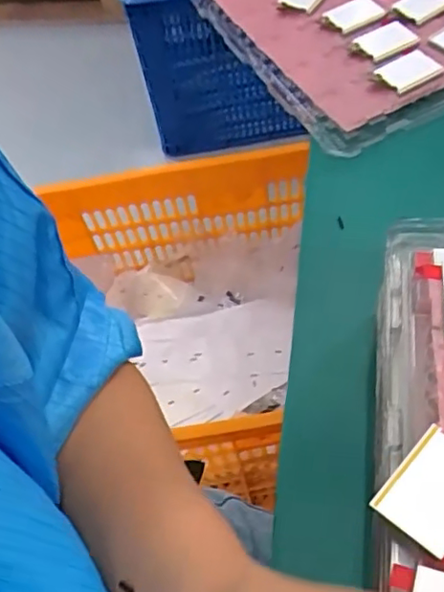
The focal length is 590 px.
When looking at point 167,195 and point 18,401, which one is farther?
point 167,195

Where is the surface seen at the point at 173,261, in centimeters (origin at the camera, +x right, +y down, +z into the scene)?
(-8.3, -5.5, 107.2)

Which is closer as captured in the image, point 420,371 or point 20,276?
point 20,276

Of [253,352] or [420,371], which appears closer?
[420,371]

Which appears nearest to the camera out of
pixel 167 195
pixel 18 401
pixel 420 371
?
pixel 18 401

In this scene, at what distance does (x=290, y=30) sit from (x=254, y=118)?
972 millimetres

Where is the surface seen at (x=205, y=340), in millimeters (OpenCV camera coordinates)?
(-26, 74, 954)

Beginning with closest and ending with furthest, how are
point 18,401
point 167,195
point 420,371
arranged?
1. point 18,401
2. point 420,371
3. point 167,195

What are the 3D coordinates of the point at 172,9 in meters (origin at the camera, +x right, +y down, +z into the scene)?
(-0.101, -0.606, 1.371)

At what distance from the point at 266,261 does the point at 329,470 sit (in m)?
0.755

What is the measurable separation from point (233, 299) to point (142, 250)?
0.610 ft

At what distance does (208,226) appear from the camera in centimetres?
104.6

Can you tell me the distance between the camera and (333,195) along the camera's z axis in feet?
1.633

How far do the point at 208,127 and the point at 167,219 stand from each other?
0.580 meters

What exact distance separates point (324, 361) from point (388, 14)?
1.092ft

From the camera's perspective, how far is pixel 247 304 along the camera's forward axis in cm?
102.3

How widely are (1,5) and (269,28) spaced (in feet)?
4.794

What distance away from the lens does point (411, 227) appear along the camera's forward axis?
0.332 metres

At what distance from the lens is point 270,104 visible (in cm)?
149.9

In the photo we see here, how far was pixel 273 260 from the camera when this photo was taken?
110.3cm

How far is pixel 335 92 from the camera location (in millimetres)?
490

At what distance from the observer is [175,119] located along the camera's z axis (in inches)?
60.68

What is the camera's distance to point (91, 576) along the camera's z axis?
0.208m
